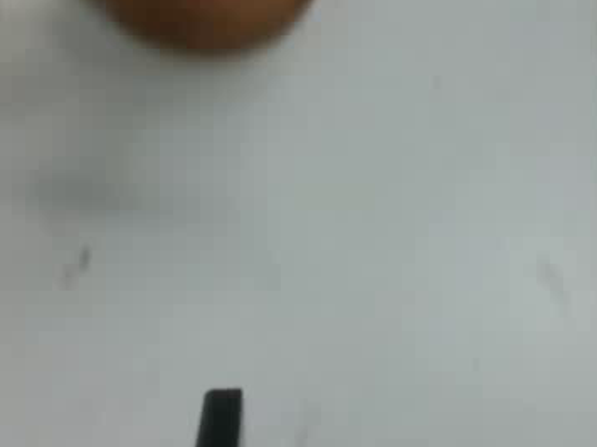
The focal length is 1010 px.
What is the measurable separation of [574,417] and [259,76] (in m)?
0.244

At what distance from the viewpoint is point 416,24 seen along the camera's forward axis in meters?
0.581

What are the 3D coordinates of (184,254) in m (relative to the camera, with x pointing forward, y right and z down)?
(0.517, -0.058, 0.016)

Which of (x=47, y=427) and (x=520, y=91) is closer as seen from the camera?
(x=47, y=427)

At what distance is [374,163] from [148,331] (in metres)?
0.149

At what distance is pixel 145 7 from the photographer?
0.562m

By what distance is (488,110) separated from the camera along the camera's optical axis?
562mm

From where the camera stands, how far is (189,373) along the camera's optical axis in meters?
0.493

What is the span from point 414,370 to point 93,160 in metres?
0.199

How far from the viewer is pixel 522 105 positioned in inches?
22.22

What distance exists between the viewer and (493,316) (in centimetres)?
51.4

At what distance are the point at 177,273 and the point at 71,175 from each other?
7.8 centimetres

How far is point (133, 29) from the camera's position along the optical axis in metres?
0.559

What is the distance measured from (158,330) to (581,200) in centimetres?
23.2

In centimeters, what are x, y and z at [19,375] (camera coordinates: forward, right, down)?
(48.8, -13.4, 7.3)

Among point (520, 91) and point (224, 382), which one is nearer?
point (224, 382)

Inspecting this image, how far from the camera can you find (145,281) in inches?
20.06

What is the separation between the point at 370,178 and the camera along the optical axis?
1.772 ft

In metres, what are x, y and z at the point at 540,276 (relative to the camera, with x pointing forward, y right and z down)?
(0.524, 0.125, 0.027)

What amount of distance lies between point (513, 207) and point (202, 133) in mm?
170
